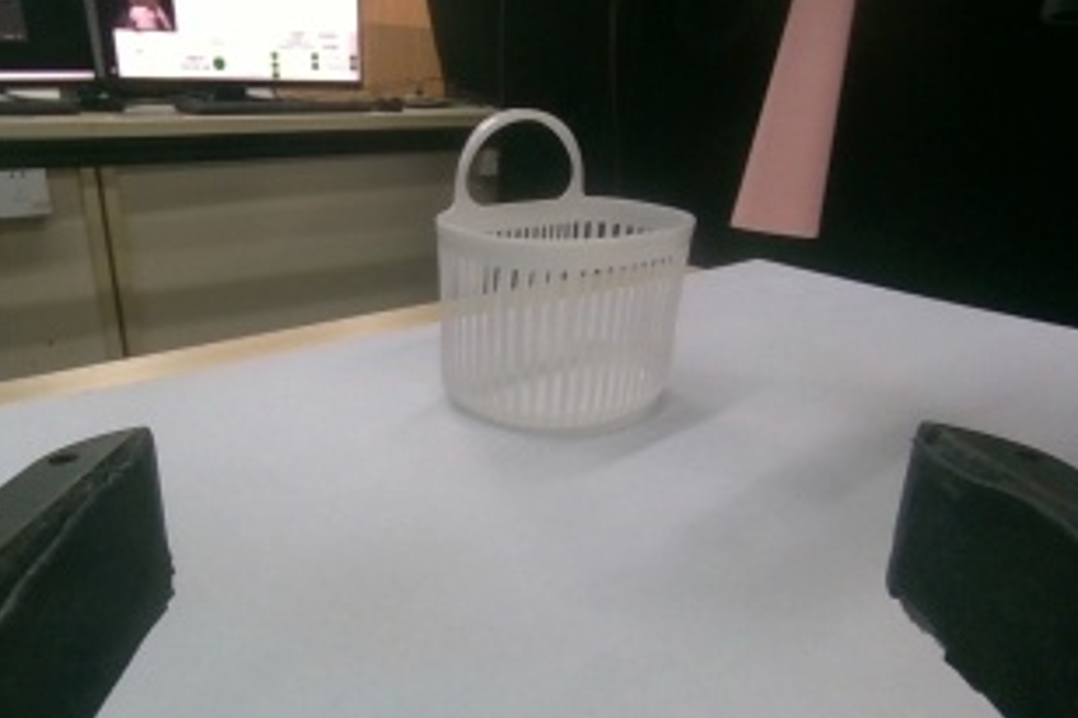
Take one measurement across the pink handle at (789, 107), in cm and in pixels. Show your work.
Real size ~ 2.4 cm
Endpoints: (764, 103), (833, 114)
Apparent size = sqrt((833 - 764)**2 + (114 - 103)**2) = 70 px
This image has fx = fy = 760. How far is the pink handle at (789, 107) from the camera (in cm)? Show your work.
Distance from the camera = focal length * real size / apparent size = 760 * 2.4 / 70 = 26.1 cm
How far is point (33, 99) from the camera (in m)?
1.513
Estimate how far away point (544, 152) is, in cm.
150.4
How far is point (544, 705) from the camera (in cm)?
21.1
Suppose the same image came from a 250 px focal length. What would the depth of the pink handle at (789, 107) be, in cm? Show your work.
Distance from the camera = focal length * real size / apparent size = 250 * 2.4 / 70 = 8.6 cm
